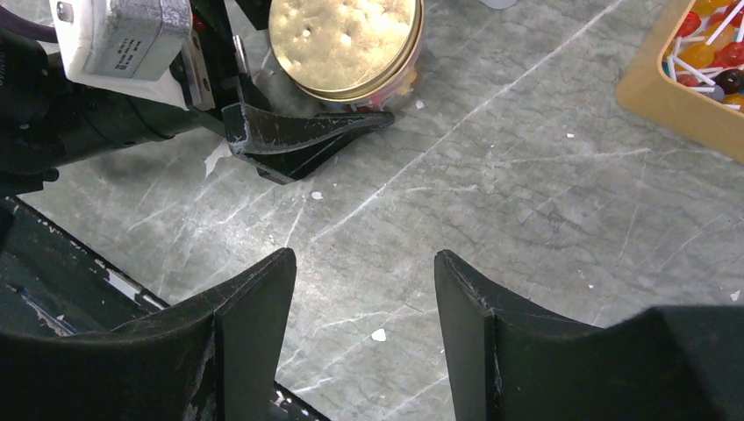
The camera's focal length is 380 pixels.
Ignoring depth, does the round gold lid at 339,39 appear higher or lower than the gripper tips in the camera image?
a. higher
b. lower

a

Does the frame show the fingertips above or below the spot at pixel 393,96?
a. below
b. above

a

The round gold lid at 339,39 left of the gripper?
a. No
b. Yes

b

